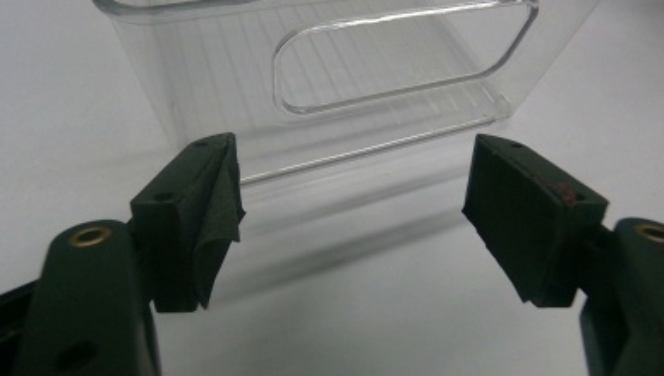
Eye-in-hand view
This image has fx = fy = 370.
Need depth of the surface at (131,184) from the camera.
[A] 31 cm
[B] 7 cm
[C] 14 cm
C

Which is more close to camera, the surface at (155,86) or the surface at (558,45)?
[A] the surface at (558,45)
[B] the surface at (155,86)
B

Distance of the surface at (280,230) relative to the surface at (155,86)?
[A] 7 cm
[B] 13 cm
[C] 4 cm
A

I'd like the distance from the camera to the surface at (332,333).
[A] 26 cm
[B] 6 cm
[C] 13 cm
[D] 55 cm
C

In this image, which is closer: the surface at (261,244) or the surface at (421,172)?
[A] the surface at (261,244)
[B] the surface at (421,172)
A

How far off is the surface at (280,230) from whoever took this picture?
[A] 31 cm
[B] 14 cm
B

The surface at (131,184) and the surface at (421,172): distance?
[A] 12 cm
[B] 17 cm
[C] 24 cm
A

